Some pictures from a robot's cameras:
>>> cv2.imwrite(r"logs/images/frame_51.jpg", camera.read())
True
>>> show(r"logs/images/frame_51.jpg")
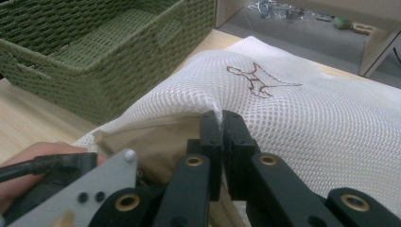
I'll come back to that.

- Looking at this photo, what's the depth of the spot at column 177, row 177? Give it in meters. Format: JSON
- {"estimate_m": 0.062}
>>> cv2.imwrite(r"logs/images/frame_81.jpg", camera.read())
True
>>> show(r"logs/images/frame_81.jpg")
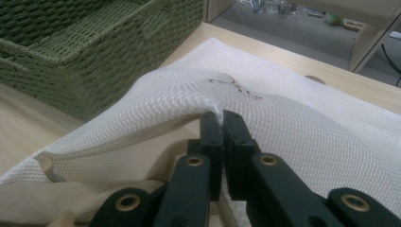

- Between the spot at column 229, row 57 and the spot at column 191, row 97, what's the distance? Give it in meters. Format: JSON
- {"estimate_m": 0.326}
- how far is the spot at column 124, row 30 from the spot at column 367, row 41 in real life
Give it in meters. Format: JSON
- {"estimate_m": 1.814}
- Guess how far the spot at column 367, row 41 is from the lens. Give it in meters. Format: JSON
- {"estimate_m": 1.471}
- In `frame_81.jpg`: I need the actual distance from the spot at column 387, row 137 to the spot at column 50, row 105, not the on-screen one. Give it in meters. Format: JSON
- {"estimate_m": 0.538}
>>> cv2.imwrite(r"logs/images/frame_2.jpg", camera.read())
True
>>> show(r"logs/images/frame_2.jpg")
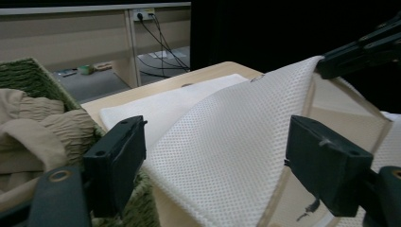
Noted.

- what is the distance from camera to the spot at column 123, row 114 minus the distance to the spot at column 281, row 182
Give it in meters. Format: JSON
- {"estimate_m": 0.244}
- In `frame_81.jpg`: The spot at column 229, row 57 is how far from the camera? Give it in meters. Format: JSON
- {"estimate_m": 0.426}
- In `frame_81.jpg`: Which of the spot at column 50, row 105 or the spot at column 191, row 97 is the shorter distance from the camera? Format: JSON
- {"estimate": "spot at column 191, row 97"}
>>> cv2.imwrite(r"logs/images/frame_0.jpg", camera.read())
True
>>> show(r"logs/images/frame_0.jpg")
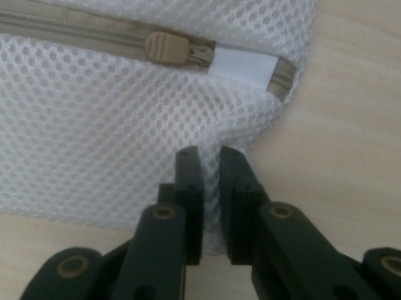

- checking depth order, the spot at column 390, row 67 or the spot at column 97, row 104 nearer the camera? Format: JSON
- {"estimate": "spot at column 97, row 104"}
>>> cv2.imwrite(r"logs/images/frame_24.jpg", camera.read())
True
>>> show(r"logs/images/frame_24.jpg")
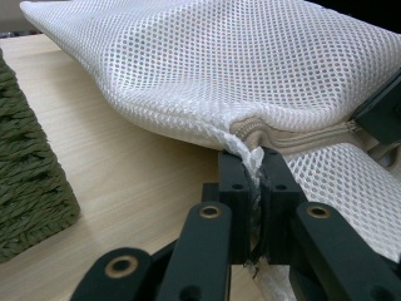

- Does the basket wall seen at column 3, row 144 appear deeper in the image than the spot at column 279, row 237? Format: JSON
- {"estimate": true}
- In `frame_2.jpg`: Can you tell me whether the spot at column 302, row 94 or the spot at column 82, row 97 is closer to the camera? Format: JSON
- {"estimate": "spot at column 302, row 94"}
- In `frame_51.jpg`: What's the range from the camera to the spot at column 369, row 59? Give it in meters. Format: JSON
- {"estimate_m": 1.513}
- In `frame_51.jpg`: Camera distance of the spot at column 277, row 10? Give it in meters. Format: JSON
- {"estimate_m": 2.035}
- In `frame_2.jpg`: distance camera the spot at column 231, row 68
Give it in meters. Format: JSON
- {"estimate_m": 0.684}
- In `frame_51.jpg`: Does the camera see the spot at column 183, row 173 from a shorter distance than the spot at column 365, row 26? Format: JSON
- {"estimate": true}
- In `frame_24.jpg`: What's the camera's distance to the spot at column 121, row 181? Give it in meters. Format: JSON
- {"estimate_m": 0.206}
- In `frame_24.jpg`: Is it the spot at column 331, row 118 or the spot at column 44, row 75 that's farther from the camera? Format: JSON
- {"estimate": "spot at column 44, row 75"}
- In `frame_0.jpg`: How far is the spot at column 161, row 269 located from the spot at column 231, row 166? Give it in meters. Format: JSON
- {"estimate_m": 0.040}
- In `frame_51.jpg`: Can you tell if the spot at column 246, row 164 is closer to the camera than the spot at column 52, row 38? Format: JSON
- {"estimate": true}
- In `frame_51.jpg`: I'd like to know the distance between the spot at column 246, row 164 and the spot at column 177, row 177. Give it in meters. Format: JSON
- {"estimate_m": 0.028}
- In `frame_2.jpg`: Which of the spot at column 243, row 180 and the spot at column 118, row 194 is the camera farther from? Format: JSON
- {"estimate": "spot at column 243, row 180"}
